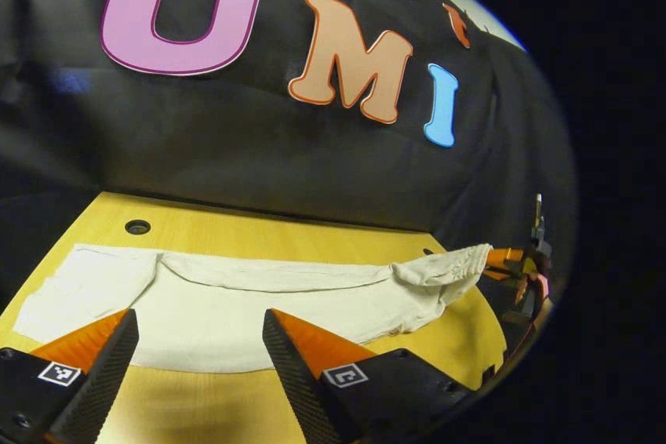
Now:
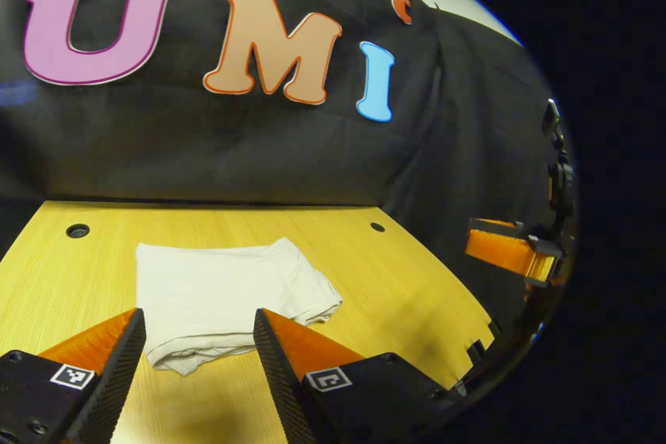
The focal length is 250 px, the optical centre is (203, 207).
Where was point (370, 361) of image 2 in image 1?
on the gripper
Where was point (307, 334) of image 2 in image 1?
on the gripper
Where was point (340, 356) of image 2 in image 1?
on the gripper
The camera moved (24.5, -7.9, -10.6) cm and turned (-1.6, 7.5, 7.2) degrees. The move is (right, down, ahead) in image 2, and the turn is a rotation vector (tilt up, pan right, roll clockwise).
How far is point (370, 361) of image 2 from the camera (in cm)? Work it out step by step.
Match in image 1: it moves with the camera, so can't triangulate
Estimated depth ≈ 6.7 cm
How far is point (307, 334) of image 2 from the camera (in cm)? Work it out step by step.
Match in image 1: it moves with the camera, so can't triangulate
Estimated depth ≈ 11.2 cm
